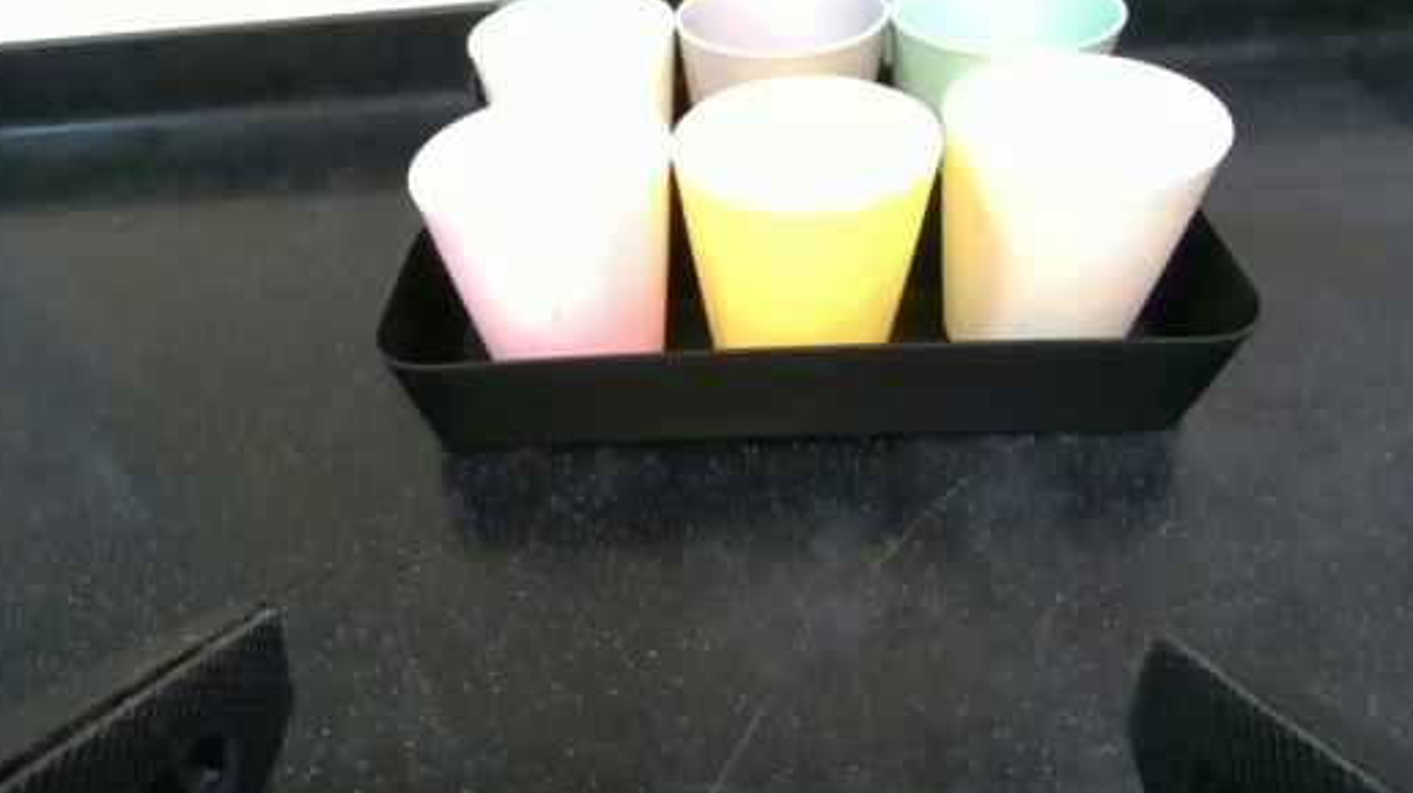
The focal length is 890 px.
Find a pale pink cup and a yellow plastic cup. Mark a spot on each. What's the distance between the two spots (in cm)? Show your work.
Pale pink cup: at (563, 237), depth ≈ 24.0 cm
Yellow plastic cup: at (808, 149), depth ≈ 27.6 cm
Difference in the image plane ≈ 7.9 cm
Depth difference = 27.6 − 24.0 = 3.6 cm
Total distance = √(difference in the image plane² + depth difference²) = √(7.9² + 3.6²) = 8.7 cm
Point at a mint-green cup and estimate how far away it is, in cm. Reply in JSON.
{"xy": [978, 15], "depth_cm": 33.9}
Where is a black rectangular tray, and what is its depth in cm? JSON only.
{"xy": [923, 382], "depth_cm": 26.1}
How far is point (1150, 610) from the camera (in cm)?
23.5
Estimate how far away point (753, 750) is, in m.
0.219
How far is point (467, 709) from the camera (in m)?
0.232
